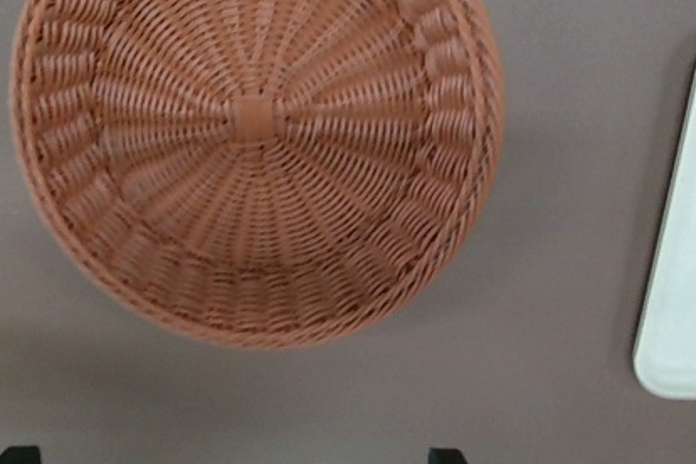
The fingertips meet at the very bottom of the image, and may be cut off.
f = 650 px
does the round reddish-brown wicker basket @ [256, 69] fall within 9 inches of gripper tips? Nope
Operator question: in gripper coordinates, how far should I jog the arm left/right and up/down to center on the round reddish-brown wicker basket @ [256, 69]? Left by 0.3 inches and up by 4.8 inches
